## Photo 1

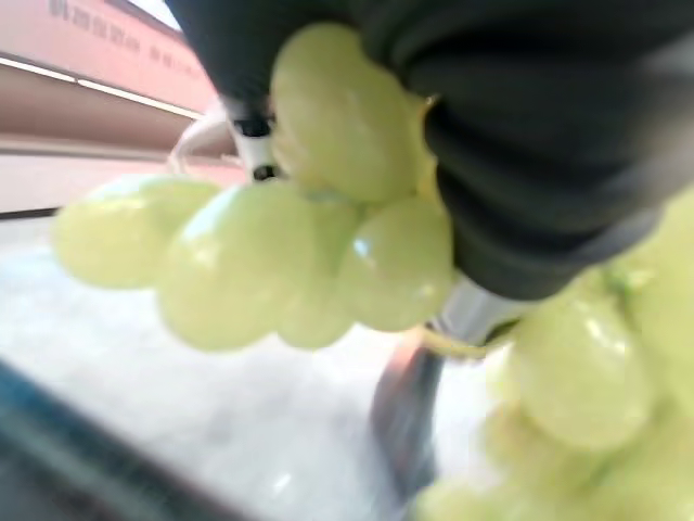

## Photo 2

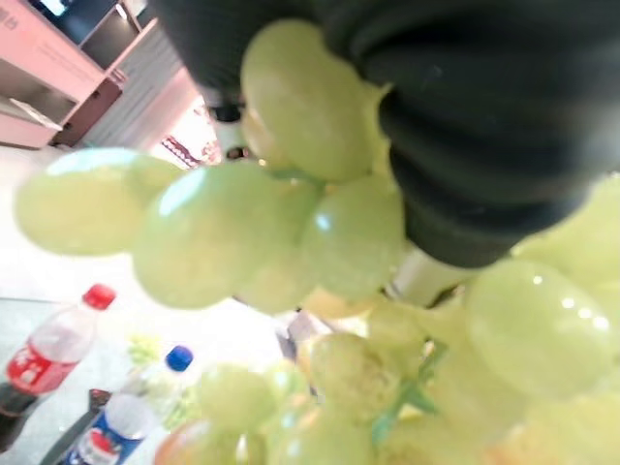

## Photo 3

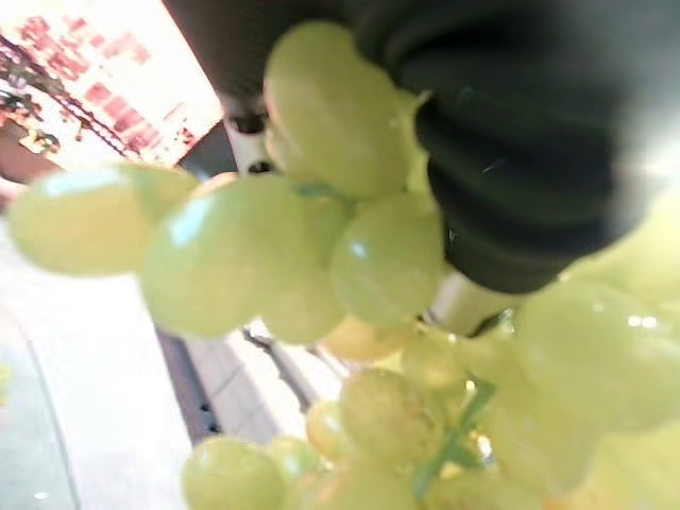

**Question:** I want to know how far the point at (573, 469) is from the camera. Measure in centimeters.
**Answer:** 6.8 centimeters

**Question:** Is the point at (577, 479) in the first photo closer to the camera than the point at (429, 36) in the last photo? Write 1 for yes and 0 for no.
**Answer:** 0

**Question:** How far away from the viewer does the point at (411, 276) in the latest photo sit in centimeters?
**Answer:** 6.3 centimeters

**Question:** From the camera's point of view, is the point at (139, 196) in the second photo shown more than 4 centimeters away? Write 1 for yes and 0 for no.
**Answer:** 1

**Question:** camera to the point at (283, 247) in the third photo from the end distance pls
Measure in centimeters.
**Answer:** 7.9 centimeters

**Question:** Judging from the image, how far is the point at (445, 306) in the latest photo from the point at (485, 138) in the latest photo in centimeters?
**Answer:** 3.5 centimeters

